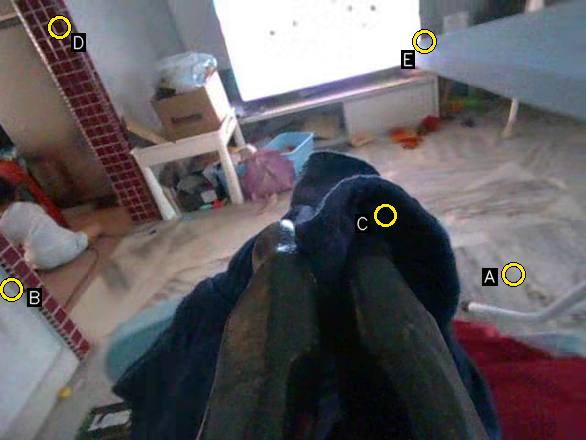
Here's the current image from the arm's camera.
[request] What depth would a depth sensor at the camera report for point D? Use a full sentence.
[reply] In camera coordinates, point D has a depth of 153.9 centimetres.
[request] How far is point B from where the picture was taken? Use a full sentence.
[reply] The distance between the lens and point B is 105.2 centimetres.
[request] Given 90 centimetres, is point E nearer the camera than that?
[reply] yes
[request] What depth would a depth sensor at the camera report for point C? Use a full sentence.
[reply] The distance from the camera to point C is 8.1 centimetres.
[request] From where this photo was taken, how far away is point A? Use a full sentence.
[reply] Point A appears at a camera distance of 110.2 centimetres.
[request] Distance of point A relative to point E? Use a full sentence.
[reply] The Euclidean distance from point E to point A measures 73.9 centimetres.
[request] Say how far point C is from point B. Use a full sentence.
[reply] Point B lies at a distance from point C of about 129.6 centimetres.
